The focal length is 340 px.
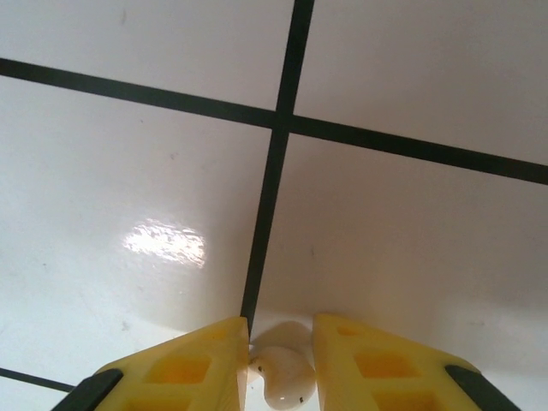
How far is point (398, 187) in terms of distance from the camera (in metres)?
0.076

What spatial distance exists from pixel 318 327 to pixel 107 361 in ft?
0.232

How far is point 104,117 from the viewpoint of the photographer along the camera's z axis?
0.259 feet

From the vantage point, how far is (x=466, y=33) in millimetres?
64

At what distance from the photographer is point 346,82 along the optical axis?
0.070 metres

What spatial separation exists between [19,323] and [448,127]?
0.438ft

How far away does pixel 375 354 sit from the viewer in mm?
69

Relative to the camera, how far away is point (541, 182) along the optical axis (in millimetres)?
72

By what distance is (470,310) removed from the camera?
3.33 inches

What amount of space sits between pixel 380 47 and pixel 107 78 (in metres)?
0.059

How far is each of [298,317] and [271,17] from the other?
0.072m

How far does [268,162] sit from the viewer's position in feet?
0.255

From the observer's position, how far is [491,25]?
0.063 metres

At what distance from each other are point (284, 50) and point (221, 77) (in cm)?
1.5

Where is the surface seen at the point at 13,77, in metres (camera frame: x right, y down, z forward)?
(-0.061, -0.031, 0.078)

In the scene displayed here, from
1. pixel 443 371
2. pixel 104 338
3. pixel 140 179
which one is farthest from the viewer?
pixel 104 338

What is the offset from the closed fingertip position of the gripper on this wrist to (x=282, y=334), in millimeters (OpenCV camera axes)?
(0, 1, 1)

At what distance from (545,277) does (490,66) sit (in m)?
0.051

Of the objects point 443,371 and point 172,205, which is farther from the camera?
point 172,205

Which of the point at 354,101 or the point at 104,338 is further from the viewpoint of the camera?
the point at 104,338

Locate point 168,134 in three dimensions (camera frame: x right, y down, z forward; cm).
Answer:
(-2.4, -1.7, 7.8)

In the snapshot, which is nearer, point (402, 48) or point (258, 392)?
point (402, 48)

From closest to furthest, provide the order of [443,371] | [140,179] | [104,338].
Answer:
[443,371]
[140,179]
[104,338]

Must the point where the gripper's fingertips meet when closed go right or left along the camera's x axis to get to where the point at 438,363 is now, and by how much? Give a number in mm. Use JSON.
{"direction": "right", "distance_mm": 29}

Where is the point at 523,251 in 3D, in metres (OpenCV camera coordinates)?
(0.058, 0.010, 0.077)

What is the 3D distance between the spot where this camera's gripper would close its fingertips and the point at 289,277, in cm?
1.8

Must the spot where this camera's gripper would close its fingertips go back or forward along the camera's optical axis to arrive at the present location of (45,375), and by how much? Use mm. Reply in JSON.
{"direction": "forward", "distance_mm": 20}
